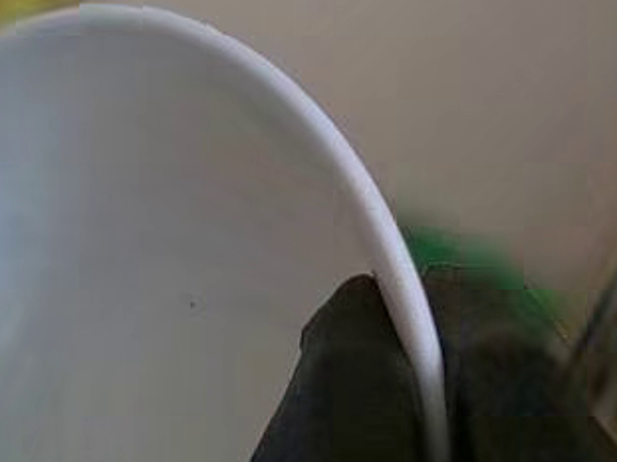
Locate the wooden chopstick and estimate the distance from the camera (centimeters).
There isn't a wooden chopstick in this view.

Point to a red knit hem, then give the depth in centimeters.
This image doesn't seem to have a red knit hem in it.

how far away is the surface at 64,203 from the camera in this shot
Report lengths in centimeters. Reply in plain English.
Approximately 14.1 centimetres.

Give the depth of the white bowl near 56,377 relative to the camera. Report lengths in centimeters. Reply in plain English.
Maybe 15.2 centimetres.

